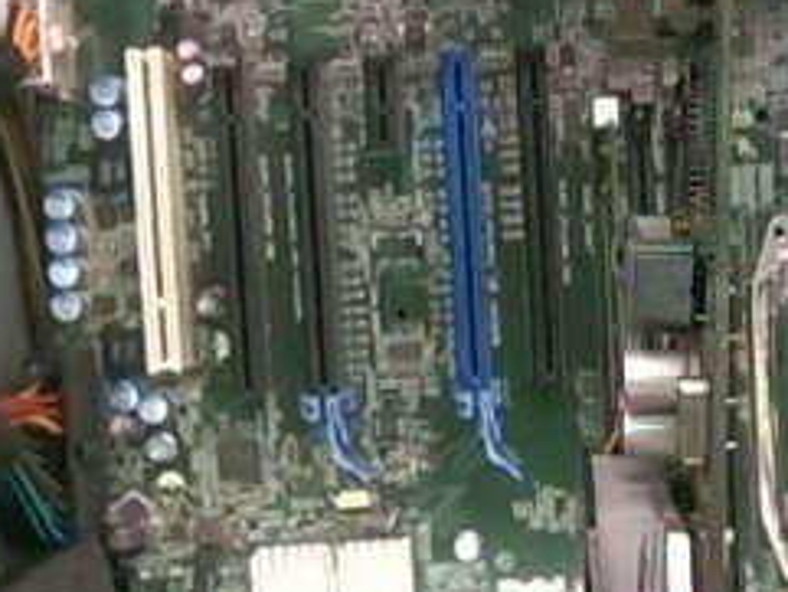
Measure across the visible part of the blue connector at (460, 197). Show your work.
Physical size ≈ 11.2 cm
Opposite edges: (444, 51), (492, 467)
Apparent size = √((492 − 444)² + (467 − 51)²) = 419 px
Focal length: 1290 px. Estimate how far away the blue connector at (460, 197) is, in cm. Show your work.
Depth = focal length × physical size ÷ apparent size = 1290 × 11.2 ÷ 419 = 34.5 cm
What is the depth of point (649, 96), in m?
0.339
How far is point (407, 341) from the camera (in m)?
0.356
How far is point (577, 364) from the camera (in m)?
0.357
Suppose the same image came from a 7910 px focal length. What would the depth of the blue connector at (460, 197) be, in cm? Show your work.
Depth = focal length × physical size ÷ apparent size = 7910 × 11.2 ÷ 419 = 211.4 cm
